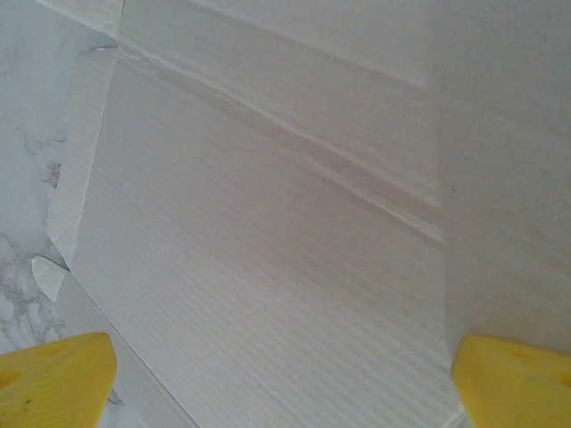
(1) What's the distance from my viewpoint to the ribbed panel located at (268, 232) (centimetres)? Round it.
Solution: 12
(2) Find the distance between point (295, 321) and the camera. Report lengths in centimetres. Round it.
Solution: 12
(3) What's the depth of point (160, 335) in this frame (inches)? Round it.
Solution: 7
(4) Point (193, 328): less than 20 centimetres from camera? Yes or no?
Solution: yes
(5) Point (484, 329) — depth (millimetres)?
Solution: 90
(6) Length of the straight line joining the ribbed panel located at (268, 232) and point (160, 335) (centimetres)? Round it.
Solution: 8
